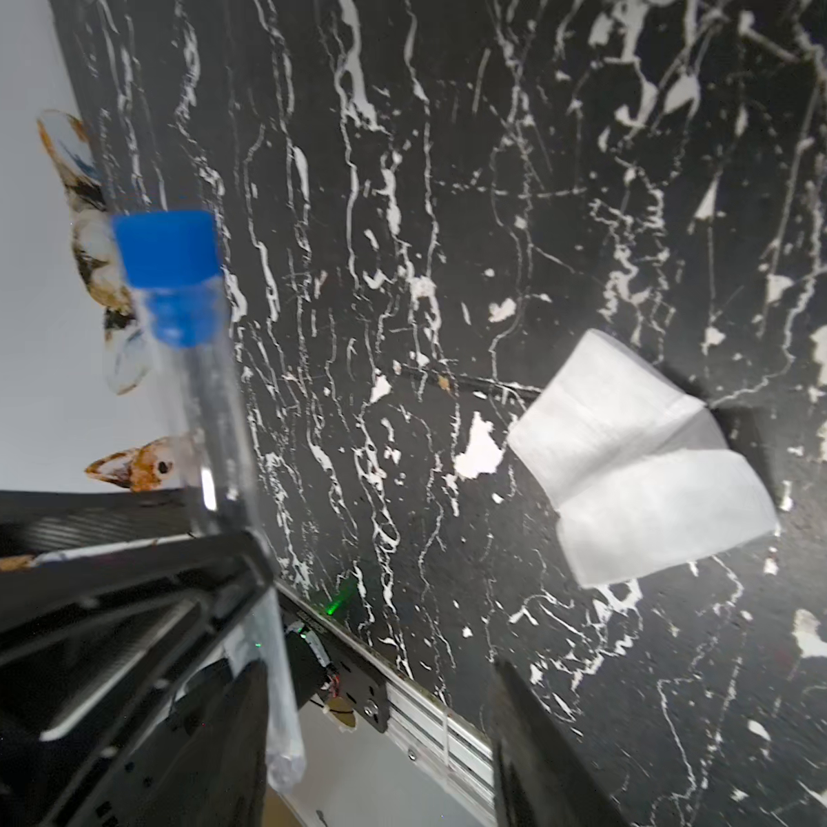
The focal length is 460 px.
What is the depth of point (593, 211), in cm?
17.4
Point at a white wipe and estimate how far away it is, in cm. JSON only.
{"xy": [639, 459], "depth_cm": 18.7}
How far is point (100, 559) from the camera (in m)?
0.08
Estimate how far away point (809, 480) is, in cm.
15.6
